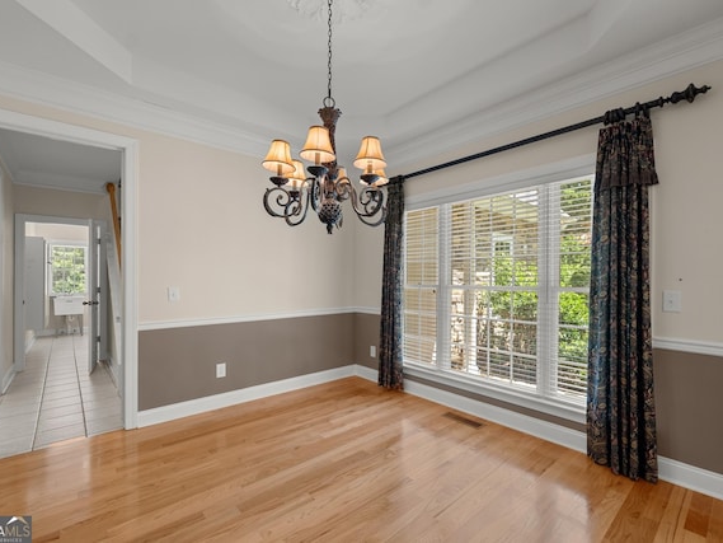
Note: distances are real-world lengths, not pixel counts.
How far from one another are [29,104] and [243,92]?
156 centimetres

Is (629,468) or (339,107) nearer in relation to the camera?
(629,468)

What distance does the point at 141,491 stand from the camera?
2.15m

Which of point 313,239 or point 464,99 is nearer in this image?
point 464,99

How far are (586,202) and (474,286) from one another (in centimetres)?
113

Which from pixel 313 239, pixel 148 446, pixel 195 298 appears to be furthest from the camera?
pixel 313 239

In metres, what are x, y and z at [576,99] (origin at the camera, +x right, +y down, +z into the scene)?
(1.60, -1.28, 2.71)

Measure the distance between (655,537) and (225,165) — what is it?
4063 millimetres

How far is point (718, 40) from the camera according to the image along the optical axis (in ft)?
6.97

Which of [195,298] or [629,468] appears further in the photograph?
[195,298]

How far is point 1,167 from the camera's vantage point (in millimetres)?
4012

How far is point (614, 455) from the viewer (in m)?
2.36

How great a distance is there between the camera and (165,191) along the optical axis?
3.19 metres

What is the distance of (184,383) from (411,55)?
3.39 m

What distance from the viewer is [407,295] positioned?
4.08 m

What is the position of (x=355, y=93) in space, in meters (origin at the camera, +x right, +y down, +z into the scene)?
(-0.06, -1.64, 3.33)

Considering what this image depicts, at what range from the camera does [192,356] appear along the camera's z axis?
133 inches

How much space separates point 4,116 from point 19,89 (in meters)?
0.22

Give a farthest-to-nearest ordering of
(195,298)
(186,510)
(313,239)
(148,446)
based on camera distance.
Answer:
(313,239) > (195,298) > (148,446) > (186,510)

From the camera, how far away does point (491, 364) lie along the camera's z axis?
3.28 m

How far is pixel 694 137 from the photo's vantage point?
2.23 m

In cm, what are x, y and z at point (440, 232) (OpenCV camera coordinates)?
(81, -41, 372)

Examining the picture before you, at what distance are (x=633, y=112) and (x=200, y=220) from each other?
138 inches
